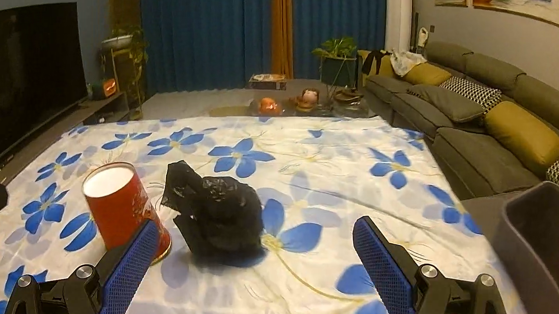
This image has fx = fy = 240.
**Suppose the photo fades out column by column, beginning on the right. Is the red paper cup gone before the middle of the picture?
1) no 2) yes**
1

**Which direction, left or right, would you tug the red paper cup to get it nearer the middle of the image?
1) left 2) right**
2

